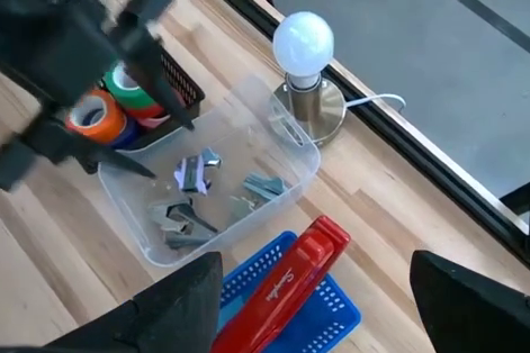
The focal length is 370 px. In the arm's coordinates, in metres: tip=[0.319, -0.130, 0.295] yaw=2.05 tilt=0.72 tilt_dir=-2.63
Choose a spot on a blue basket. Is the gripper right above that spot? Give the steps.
Blue basket: pixel (340, 317)
Spot straight below the gripper: (308, 317)
Gap right in the image ≈ 0.031 m
Gap up in the image ≈ -0.001 m
Image right, in the arm's axes = (cos(yaw), sin(yaw)) = (cos(2.05), sin(2.05)) = (-0.461, 0.887)
Image up, in the arm's axes = (-sin(yaw), cos(yaw)) = (-0.887, -0.461)
Move = gap right × image right + gap up × image up = 0.031 × (-0.461, 0.887) + (-0.001) × (-0.887, -0.461) = (-0.013, 0.028) m
Target = tip + move = (0.319, -0.130) + (-0.013, 0.028) = (0.306, -0.102) m
Length of the move = √((-0.013)² + 0.028²) = 0.031 m
Lined up (within 0.02 m)? 0.031 ≥ 0.02, so no
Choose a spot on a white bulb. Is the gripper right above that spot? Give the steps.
White bulb: pixel (304, 45)
Spot straight below the gripper: (308, 317)
Gap right in the image ≈ -0.002 m
Gap up in the image ≈ 0.232 m
Image right, in the arm's axes = (cos(yaw), sin(yaw)) = (cos(2.05), sin(2.05)) = (-0.461, 0.887)
Image up, in the arm's axes = (-sin(yaw), cos(yaw)) = (-0.887, -0.461)
Move = gap right × image right + gap up × image up = -0.002 × (-0.461, 0.887) + 0.232 × (-0.887, -0.461) = (-0.205, -0.109) m
Target = tip + move = (0.319, -0.130) + (-0.205, -0.109) = (0.114, -0.239) m
Length of the move = √((-0.205)² + (-0.109)²) = 0.232 m
Lined up (within 0.02 m)? 0.232 ≥ 0.02, so no
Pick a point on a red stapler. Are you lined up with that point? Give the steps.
Red stapler: pixel (276, 295)
Spot straight below the gripper: (308, 317)
Gap right in the image ≈ -0.028 m
Gap up in the image ≈ 0.013 m
Image right, in the arm's axes = (cos(yaw), sin(yaw)) = (cos(2.05), sin(2.05)) = (-0.461, 0.887)
Image up, in the arm's axes = (-sin(yaw), cos(yaw)) = (-0.887, -0.461)
Move = gap right × image right + gap up × image up = -0.028 × (-0.461, 0.887) + 0.013 × (-0.887, -0.461) = (0.001, -0.031) m
Target = tip + move = (0.319, -0.130) + (0.001, -0.031) = (0.320, -0.161) m
Length of the move = √(0.001² + (-0.031)²) = 0.031 m
Lined up (within 0.02 m)? 0.031 ≥ 0.02, so no
